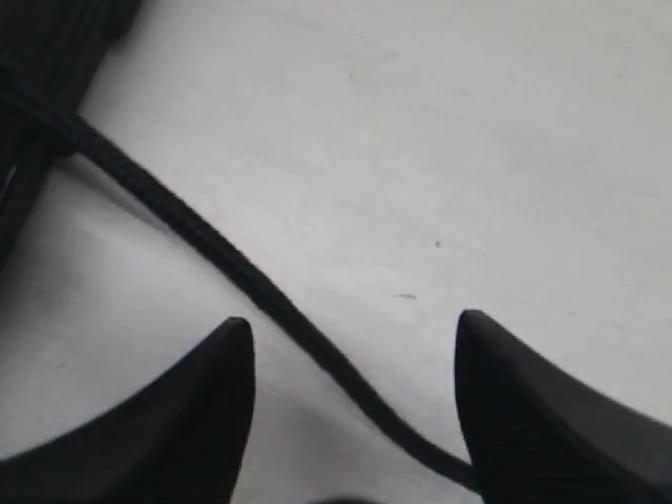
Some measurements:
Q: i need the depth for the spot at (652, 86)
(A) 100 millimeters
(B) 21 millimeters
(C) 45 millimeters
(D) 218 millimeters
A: (D) 218 millimeters
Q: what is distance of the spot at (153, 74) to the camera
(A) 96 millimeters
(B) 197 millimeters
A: (B) 197 millimeters
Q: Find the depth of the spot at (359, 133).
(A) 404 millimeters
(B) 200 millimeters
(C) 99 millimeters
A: (B) 200 millimeters
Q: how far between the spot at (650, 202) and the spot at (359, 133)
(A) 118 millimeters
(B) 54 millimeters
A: (A) 118 millimeters
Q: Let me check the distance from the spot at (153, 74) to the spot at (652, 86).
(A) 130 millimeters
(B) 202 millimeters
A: (B) 202 millimeters
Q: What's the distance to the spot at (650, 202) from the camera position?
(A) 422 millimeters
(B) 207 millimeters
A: (B) 207 millimeters
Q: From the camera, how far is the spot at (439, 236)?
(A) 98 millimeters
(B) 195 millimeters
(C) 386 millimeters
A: (B) 195 millimeters
